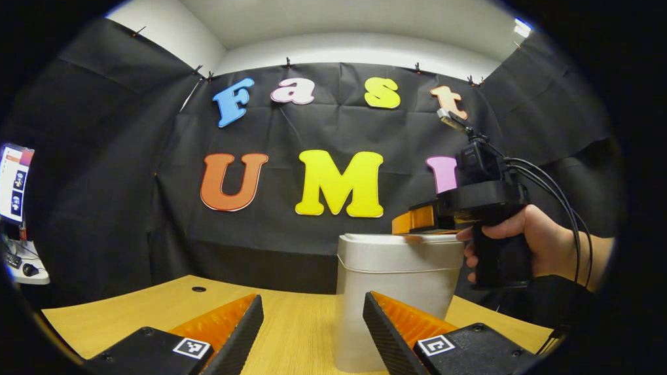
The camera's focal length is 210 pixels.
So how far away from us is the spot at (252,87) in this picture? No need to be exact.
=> 40 inches
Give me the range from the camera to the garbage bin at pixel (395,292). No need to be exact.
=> 10 inches
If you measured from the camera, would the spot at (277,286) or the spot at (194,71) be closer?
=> the spot at (277,286)
